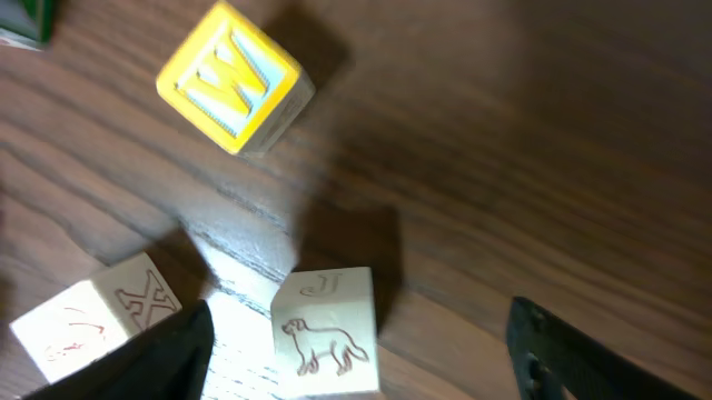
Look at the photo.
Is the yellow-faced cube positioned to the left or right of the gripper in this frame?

Left.

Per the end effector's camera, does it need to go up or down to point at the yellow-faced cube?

Up.

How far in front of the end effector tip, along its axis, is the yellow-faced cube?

Approx. 1.2 inches.

